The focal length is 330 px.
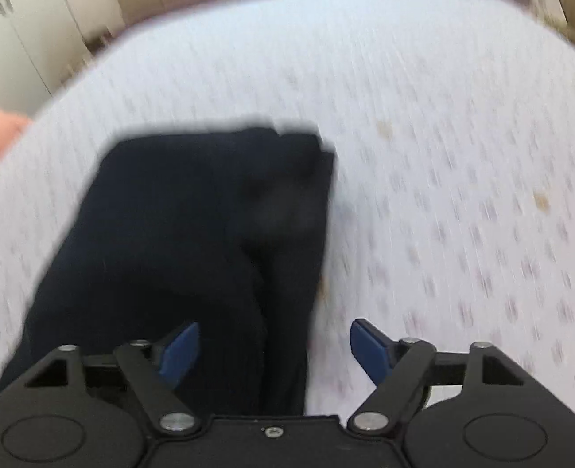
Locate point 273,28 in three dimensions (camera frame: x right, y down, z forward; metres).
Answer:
(-0.032, -0.556, 0.771)

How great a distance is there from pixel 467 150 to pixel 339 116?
0.172 metres

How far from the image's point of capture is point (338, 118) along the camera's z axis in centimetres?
41.7

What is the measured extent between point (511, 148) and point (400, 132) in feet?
0.482

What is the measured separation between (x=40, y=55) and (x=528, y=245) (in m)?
2.243

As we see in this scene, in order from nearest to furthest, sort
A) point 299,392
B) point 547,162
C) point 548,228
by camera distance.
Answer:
point 299,392
point 548,228
point 547,162

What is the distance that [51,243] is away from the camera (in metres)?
0.369

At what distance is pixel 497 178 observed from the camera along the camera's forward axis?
0.304m

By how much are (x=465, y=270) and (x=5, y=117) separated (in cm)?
155.1

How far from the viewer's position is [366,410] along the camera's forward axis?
6.3 centimetres

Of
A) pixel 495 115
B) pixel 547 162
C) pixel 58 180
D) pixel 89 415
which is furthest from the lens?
pixel 58 180

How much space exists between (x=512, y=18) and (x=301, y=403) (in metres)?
1.248

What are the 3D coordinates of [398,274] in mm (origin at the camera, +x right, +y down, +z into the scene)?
(90, 32, 258)

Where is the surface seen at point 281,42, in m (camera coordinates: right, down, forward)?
(-0.010, -0.440, 0.672)

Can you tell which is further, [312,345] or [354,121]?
[354,121]

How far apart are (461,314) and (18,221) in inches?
25.07

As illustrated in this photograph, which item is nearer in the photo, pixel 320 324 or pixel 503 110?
pixel 320 324

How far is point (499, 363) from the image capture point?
78 mm

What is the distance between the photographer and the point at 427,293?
9.53 inches

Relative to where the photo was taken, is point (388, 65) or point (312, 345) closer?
point (312, 345)

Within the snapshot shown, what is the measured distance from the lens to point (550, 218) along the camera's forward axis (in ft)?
0.853

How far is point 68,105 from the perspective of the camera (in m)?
0.764

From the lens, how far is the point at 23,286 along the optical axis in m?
0.329
